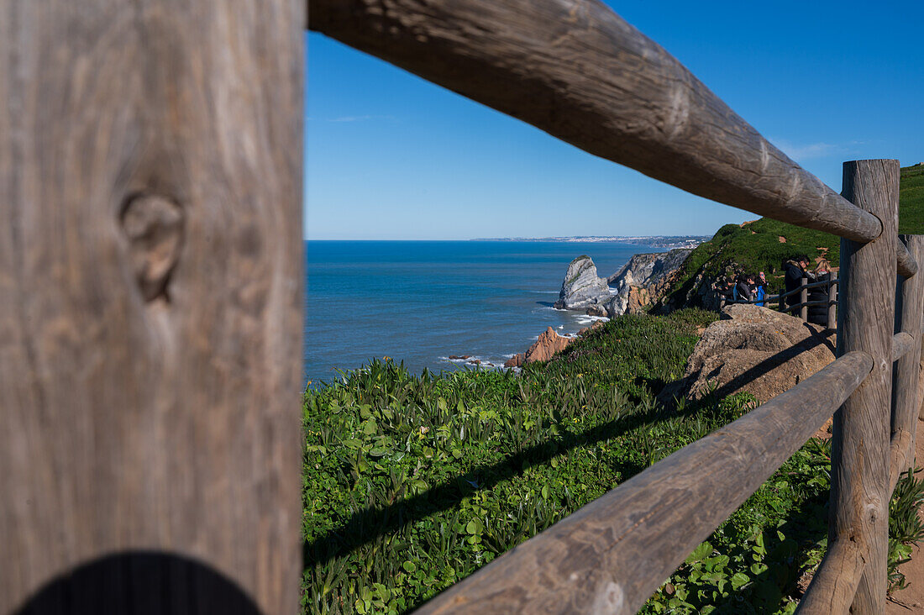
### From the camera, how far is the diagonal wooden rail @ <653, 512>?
~119.9 cm

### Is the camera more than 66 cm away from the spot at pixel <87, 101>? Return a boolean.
true

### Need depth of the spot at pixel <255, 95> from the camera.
~97.6 cm

